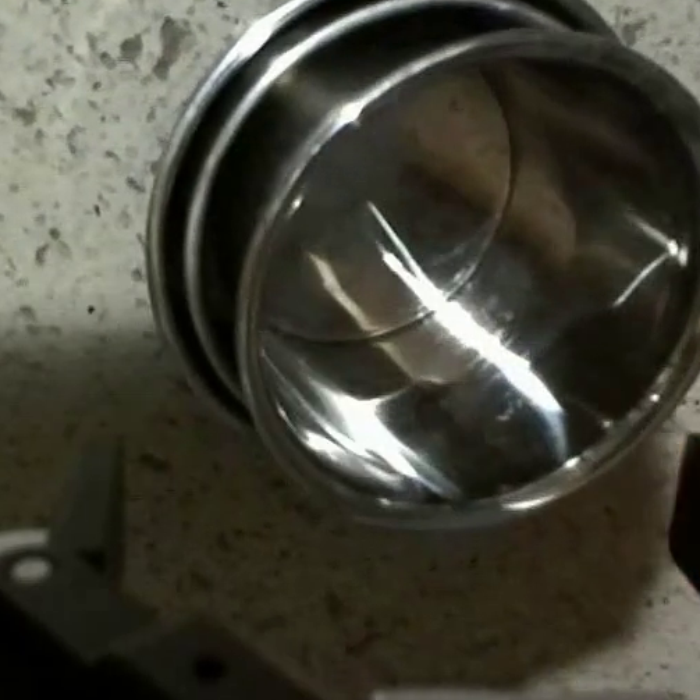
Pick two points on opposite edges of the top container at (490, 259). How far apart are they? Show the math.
True span ≈ 12.3 cm
Opposite edges: (229, 60), (658, 427)
Apparent span = √((658 - 229)² + (427 - 60)²) = 565 px
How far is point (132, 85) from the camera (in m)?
0.248
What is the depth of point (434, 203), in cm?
26.5
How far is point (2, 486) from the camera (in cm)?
28.8
